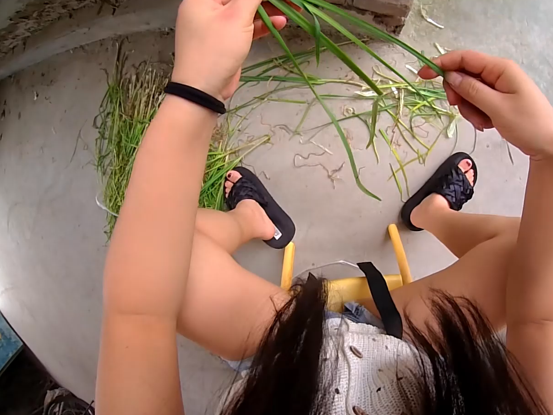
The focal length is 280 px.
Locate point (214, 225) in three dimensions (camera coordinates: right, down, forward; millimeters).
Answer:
(-92, 25, 406)

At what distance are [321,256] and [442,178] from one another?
396 millimetres

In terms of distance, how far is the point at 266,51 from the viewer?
25.70 inches

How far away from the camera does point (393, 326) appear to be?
366mm

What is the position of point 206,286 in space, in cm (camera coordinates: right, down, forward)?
(-8.5, 9.0, 31.6)

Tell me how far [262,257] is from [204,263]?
50.0 cm

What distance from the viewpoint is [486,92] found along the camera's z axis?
15.6cm

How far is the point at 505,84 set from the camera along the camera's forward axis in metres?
0.143

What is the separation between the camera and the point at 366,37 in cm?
57.3

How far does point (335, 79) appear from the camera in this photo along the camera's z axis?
0.632 metres

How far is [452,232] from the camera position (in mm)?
422

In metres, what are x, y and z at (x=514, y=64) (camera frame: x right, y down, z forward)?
(0.173, -0.118, 0.136)

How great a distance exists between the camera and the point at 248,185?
2.324 feet

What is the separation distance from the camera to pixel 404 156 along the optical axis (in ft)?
2.142
